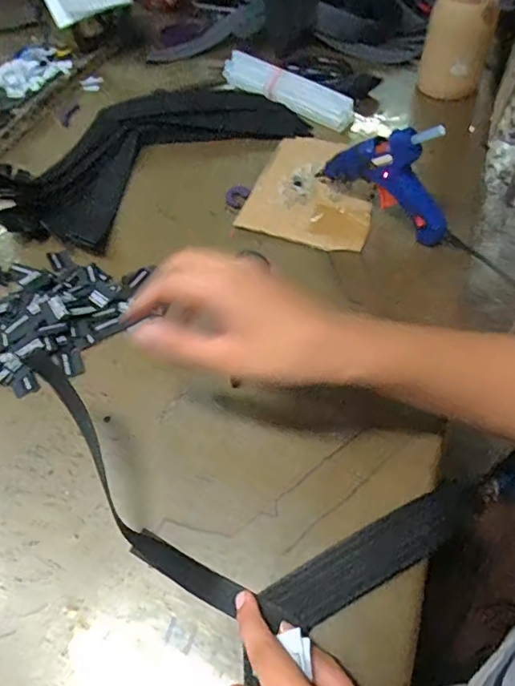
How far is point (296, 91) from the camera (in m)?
0.60
